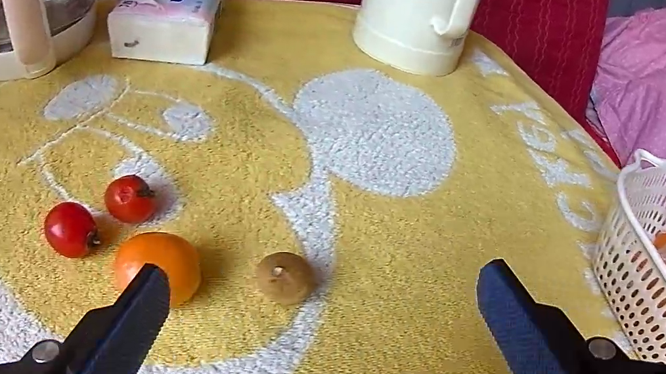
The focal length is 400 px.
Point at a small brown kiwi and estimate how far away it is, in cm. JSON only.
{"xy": [285, 277], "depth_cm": 18.0}
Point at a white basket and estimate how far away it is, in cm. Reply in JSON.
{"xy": [639, 283], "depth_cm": 17.8}
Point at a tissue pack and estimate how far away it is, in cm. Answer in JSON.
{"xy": [164, 14], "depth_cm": 31.0}
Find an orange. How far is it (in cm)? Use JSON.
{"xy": [168, 251], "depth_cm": 17.0}
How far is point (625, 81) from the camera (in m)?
1.046
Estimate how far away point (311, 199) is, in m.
0.251
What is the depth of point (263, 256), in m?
0.212
